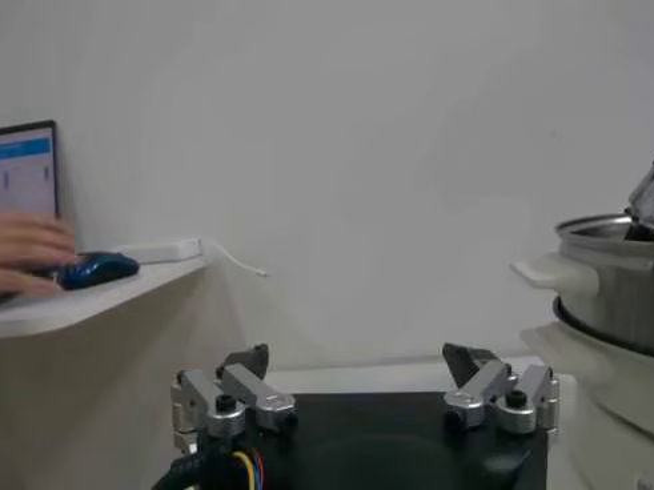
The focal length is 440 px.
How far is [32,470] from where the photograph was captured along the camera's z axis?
860 mm

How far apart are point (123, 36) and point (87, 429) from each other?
0.700m

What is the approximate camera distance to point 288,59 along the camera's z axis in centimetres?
65.4

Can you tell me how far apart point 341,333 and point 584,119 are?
0.473 m

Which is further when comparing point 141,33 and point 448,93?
point 141,33

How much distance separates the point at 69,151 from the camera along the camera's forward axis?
73.6 cm

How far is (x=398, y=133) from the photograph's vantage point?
0.643 meters

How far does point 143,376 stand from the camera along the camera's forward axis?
78.4cm

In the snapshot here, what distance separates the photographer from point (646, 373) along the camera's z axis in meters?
0.272

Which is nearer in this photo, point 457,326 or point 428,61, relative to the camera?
point 428,61

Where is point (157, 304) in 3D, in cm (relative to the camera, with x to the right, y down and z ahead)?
(-29.1, 10.2, 75.5)

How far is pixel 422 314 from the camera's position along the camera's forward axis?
0.680m

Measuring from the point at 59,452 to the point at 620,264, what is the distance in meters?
0.984

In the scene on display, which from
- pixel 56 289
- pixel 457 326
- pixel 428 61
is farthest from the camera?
pixel 457 326

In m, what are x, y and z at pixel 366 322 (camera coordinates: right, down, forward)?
(0.064, 0.124, 0.698)

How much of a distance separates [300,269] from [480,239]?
28.0cm

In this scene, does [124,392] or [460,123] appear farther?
[124,392]

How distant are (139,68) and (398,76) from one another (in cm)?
40.7

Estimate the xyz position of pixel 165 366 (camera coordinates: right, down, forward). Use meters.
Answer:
(-0.285, 0.215, 0.774)

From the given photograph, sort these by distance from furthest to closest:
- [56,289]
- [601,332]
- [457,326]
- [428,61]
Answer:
[457,326] > [428,61] > [56,289] > [601,332]

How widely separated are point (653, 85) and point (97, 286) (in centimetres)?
75.4

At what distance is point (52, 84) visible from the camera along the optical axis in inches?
28.48

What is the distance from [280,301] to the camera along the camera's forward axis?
0.716 m
